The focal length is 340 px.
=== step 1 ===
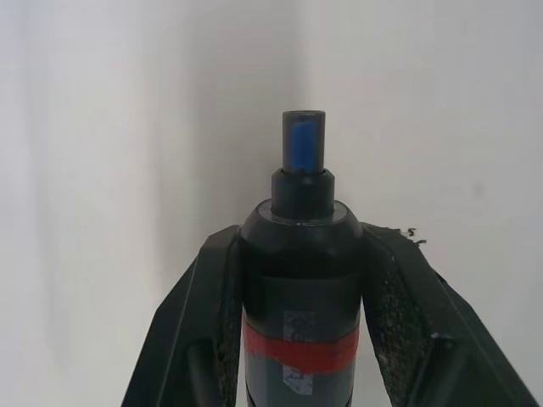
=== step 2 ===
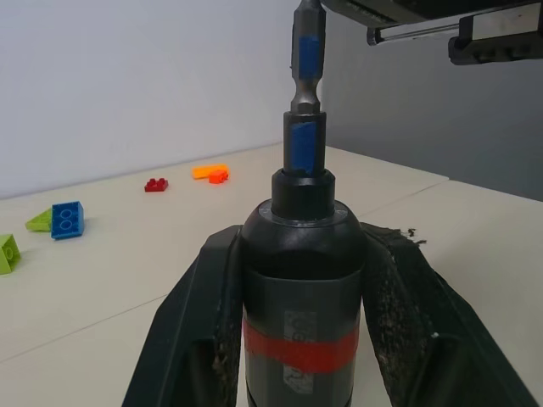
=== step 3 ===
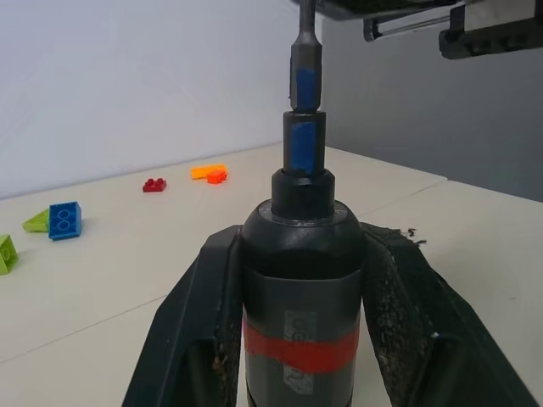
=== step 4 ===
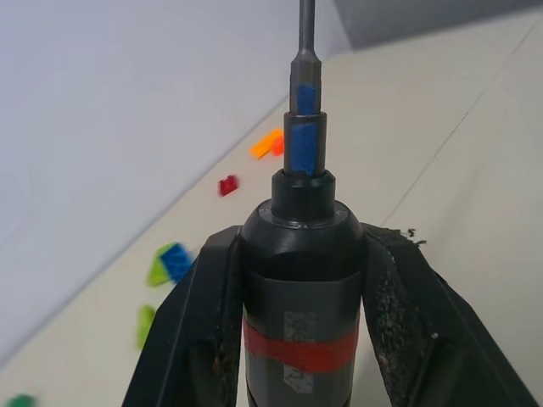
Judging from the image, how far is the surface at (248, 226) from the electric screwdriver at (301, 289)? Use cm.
2.2 centimeters
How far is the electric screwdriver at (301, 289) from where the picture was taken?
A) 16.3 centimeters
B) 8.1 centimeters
B
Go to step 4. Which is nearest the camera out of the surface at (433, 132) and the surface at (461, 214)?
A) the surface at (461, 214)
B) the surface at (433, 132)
A
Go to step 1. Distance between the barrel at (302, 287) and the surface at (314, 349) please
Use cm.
1.7 centimeters
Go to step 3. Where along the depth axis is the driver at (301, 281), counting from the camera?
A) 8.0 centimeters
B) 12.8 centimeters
A
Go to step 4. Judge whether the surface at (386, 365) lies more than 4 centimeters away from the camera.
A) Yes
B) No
A
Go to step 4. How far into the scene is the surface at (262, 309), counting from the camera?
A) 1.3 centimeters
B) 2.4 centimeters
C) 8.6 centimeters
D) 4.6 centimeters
C
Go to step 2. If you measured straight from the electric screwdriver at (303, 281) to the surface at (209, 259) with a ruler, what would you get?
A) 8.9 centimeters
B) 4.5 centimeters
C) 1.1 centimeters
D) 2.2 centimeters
D
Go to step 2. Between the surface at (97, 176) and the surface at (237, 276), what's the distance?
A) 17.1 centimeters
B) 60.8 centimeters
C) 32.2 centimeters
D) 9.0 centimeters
B
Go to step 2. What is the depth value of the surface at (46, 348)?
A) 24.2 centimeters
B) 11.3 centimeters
A
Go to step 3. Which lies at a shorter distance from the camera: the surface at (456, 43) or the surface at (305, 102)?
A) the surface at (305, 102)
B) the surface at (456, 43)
A
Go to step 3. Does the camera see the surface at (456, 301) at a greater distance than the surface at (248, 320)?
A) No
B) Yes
A
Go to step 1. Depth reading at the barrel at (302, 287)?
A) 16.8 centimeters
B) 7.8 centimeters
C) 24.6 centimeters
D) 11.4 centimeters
B
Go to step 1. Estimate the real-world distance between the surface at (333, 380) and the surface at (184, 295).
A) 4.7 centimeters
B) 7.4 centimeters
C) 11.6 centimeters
A
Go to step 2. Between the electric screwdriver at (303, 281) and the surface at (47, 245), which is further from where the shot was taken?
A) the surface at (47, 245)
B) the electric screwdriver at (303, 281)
A
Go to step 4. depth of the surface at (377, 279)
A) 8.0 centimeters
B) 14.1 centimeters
A
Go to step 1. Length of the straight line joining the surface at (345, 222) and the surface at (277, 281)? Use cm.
2.2 centimeters
